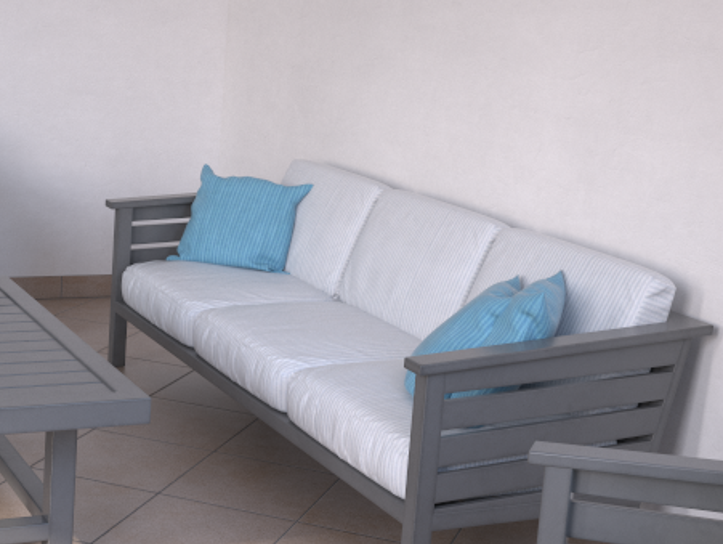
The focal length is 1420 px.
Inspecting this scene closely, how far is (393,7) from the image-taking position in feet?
15.8

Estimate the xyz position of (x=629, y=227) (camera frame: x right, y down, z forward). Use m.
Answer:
(0.70, -0.12, 3.79)

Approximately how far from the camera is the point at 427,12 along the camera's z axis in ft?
15.2

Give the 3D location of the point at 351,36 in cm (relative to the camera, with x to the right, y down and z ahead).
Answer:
(-4, -85, 509)

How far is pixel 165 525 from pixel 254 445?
0.72 meters

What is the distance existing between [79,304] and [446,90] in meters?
2.11

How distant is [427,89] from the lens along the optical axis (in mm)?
4648

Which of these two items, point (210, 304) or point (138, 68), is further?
point (138, 68)

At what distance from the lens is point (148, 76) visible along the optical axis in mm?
5949

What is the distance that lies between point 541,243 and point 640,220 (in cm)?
26

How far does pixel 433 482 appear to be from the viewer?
10.5 feet

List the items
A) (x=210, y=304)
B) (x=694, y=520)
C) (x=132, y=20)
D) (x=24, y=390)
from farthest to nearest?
(x=132, y=20), (x=210, y=304), (x=24, y=390), (x=694, y=520)

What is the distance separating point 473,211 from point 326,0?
1256 mm

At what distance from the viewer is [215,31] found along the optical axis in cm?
605

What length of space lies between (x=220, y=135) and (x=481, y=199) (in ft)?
6.77

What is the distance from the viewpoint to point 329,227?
185 inches

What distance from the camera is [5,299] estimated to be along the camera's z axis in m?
3.91

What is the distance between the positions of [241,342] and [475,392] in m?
0.92

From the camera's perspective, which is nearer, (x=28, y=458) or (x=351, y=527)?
(x=351, y=527)

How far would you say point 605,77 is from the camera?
12.6ft

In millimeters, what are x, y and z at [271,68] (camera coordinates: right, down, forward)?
(-362, -819, 5684)

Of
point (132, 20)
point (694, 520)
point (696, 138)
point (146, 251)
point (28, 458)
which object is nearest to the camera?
point (694, 520)

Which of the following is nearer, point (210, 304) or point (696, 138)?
point (696, 138)
